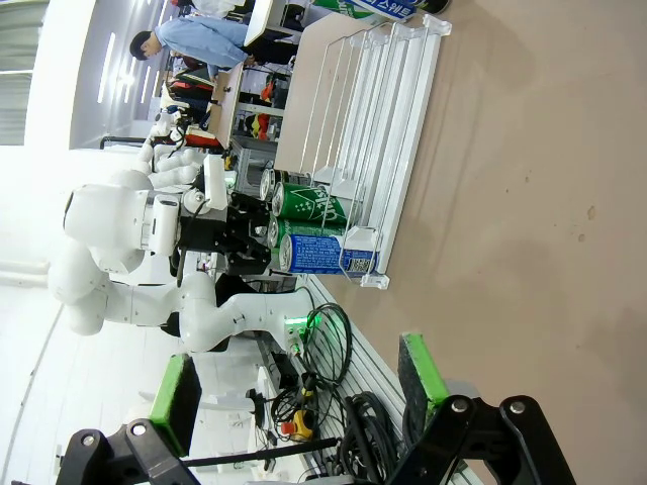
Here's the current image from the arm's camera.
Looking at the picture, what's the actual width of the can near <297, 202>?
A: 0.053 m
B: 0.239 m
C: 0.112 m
A
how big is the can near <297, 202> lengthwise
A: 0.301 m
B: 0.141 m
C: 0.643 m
B
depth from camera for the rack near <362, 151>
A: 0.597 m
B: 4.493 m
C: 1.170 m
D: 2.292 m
A
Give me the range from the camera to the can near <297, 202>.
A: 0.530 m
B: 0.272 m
A
